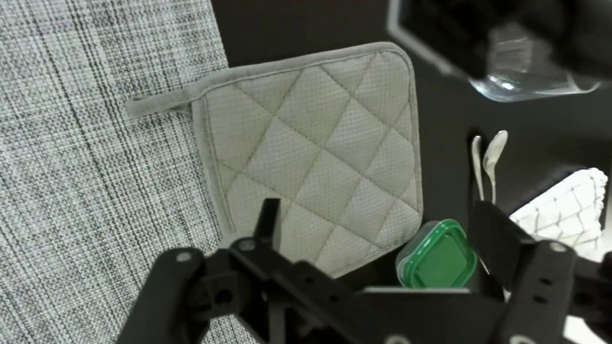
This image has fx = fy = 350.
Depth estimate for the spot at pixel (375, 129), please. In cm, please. 32.1 centimeters
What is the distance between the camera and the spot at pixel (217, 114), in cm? 25.0 centimeters
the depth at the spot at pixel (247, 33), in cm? 25.7 centimeters
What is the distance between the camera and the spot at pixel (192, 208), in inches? 10.5 inches
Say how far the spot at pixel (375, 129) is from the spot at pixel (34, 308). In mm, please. 288 millimeters
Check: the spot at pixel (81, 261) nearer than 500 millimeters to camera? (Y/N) Y
